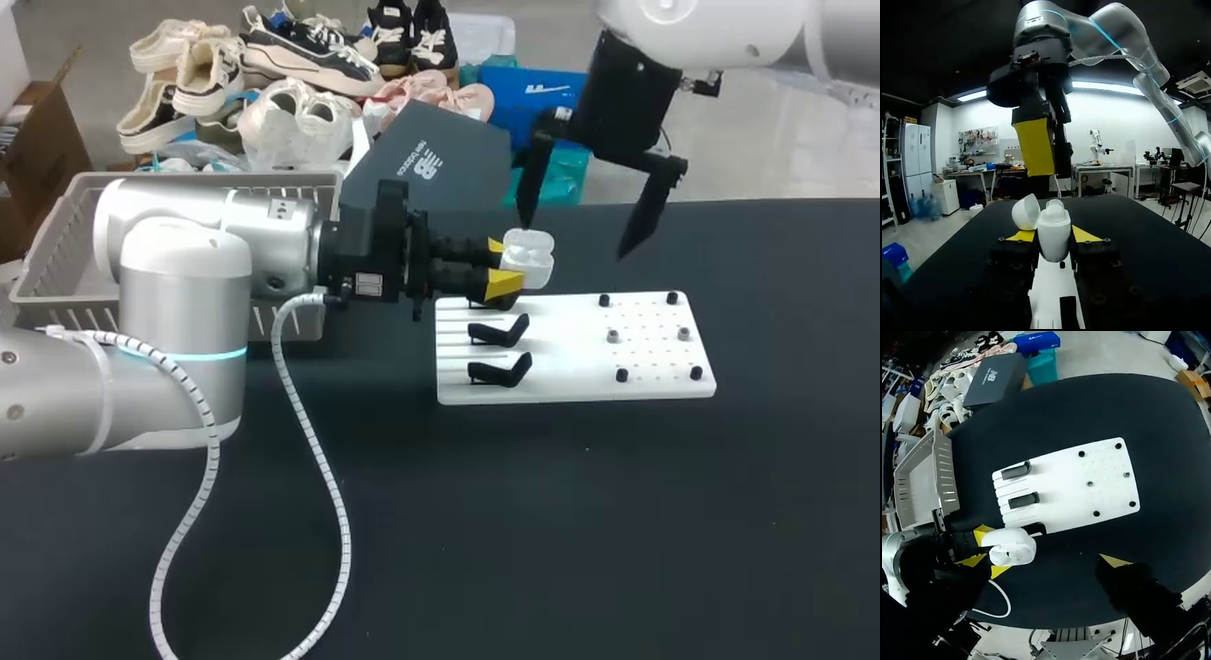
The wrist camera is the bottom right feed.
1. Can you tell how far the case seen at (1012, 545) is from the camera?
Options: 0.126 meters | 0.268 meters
0.126 meters
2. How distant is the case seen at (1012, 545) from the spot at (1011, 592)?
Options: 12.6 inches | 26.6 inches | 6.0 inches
12.6 inches
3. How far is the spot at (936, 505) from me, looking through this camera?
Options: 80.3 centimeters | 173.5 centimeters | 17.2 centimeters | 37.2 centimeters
37.2 centimeters
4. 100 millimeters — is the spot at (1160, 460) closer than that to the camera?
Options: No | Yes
No
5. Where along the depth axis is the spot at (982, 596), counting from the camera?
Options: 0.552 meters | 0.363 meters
0.363 meters
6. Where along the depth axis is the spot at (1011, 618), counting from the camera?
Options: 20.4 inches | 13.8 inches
13.8 inches
